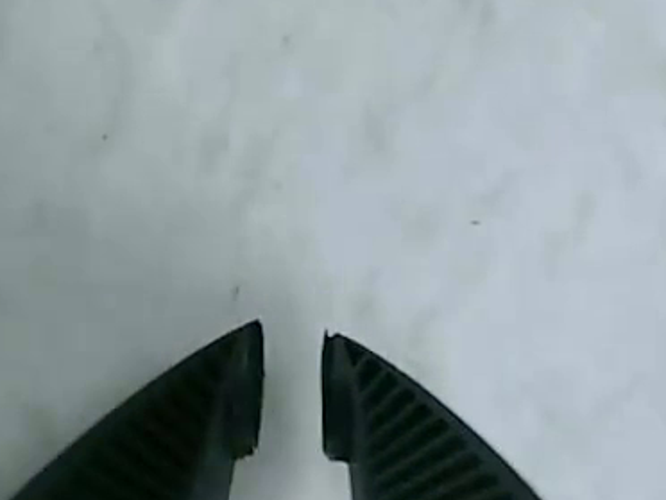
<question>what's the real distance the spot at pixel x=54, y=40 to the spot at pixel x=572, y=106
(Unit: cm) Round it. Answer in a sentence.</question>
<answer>The vector from the spot at pixel x=54, y=40 to the spot at pixel x=572, y=106 has a length of 9 cm.</answer>
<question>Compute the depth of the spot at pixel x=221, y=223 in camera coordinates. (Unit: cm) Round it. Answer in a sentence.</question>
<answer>The spot at pixel x=221, y=223 lies at roughly 14 cm from the camera.</answer>
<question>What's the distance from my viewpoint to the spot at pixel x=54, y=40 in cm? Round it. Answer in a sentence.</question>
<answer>From the viewpoint of this photo, the spot at pixel x=54, y=40 is 14 cm away.</answer>
